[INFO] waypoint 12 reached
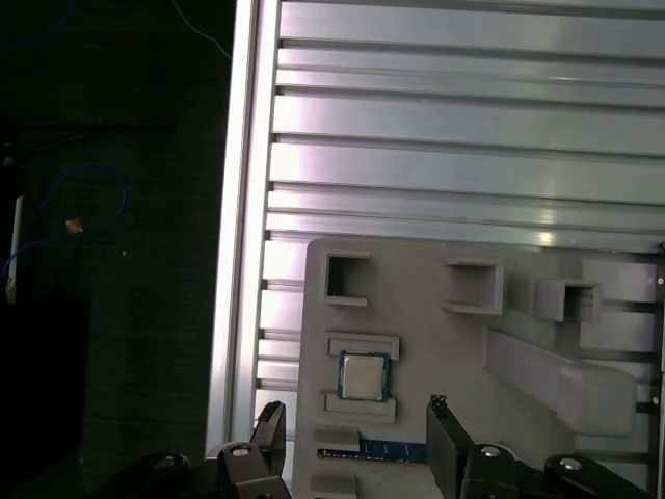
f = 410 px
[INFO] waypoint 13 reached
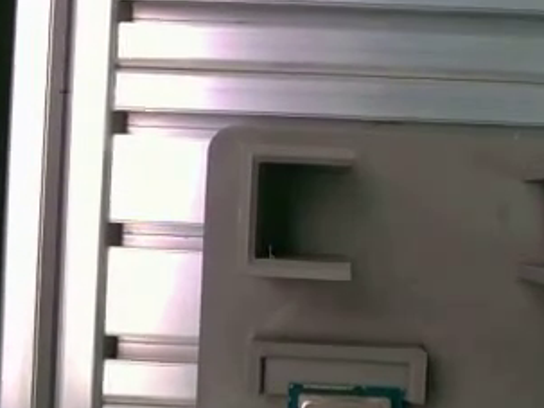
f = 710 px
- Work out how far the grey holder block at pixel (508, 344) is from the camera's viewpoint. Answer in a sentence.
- The grey holder block at pixel (508, 344) sits about 243 millimeters away.
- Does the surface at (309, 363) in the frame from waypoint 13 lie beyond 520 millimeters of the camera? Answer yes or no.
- No.
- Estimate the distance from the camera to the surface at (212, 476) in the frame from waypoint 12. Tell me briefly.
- Roughly 100 millimeters.
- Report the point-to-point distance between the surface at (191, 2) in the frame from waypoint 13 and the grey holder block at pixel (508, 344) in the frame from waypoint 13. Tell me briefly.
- Looks like 164 millimeters.
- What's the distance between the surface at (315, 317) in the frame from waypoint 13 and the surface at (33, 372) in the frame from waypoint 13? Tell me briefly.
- About 102 millimeters apart.
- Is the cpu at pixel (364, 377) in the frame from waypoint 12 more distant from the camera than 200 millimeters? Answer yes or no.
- Yes.
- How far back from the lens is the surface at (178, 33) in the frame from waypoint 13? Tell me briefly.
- That's 254 millimeters.
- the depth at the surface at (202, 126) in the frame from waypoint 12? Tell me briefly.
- The depth is 1229 millimeters.
